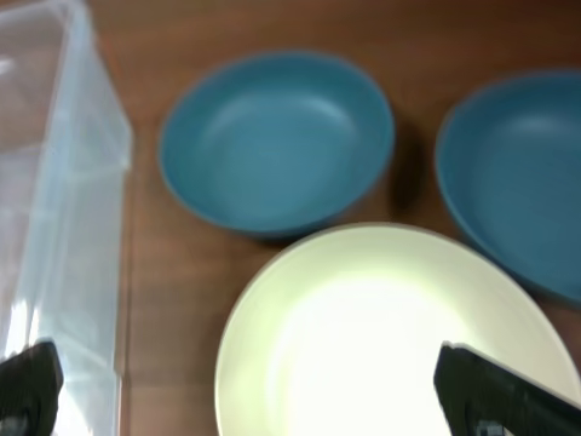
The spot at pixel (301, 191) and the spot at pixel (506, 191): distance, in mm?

170

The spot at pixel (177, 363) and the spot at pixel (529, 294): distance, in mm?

264

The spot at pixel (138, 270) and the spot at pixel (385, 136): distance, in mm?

241

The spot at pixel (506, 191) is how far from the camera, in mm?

340

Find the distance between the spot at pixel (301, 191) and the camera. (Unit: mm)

361

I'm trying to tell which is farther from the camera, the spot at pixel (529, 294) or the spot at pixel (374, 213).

spot at pixel (374, 213)

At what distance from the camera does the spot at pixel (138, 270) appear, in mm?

336

